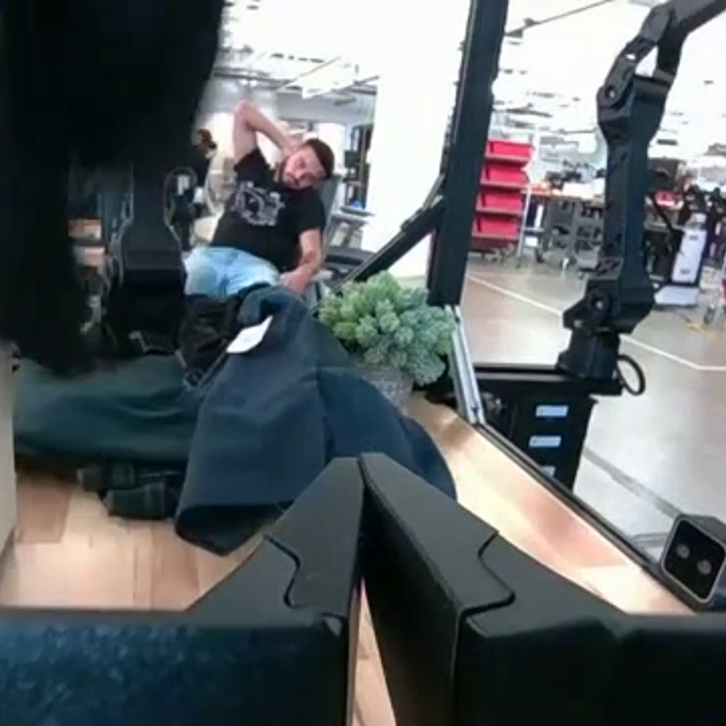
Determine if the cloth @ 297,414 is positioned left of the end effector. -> Yes.
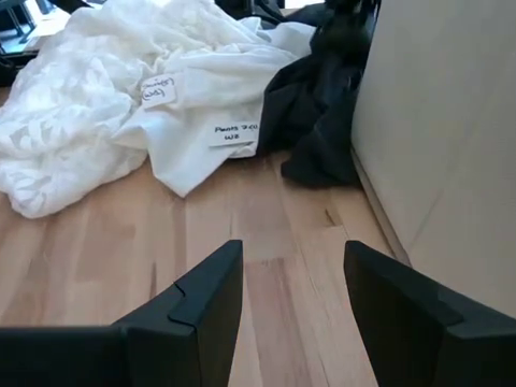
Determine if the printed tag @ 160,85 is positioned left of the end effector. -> Yes.
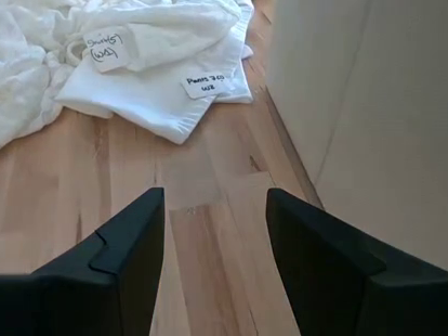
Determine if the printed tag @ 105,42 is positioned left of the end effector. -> Yes.
